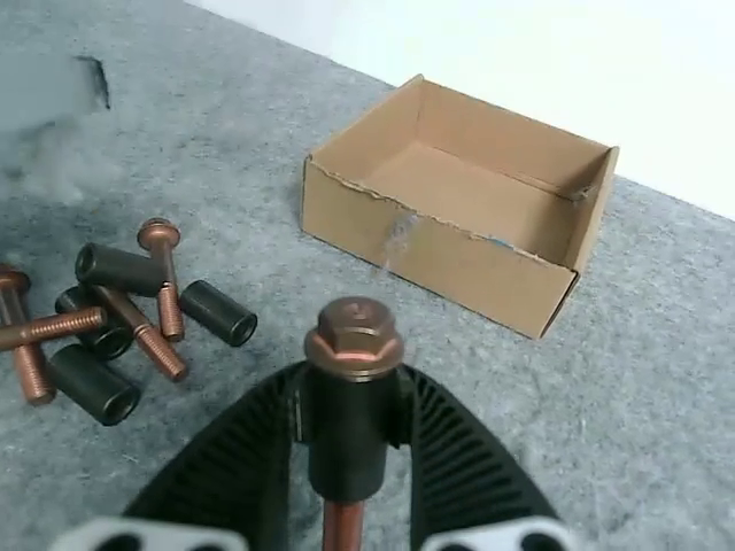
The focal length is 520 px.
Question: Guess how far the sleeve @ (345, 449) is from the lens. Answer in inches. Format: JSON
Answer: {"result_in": 4.2}

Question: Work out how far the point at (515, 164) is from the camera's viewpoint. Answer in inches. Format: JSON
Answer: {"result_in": 14.6}

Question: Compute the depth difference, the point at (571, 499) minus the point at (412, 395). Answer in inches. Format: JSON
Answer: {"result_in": 4.0}

